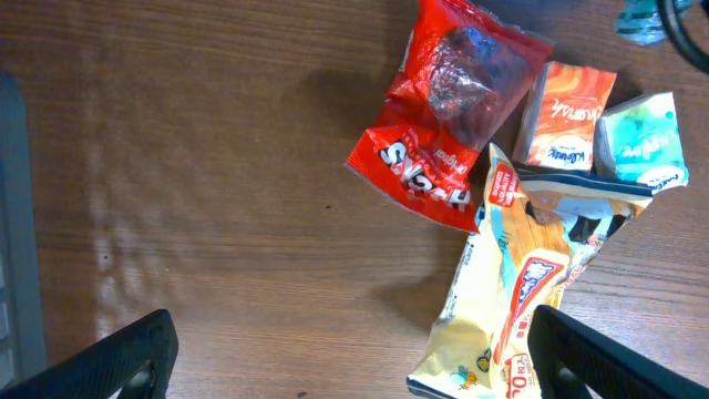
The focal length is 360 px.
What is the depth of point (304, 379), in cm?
32.5
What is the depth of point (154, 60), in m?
0.27
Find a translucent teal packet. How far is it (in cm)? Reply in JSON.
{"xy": [638, 156], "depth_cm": 26.7}
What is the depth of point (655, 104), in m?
0.26
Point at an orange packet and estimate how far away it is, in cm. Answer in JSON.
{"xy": [572, 88], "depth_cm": 25.3}
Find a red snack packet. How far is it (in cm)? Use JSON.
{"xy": [473, 61], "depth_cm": 24.1}
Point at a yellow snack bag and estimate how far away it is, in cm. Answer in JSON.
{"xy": [552, 212], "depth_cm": 24.1}
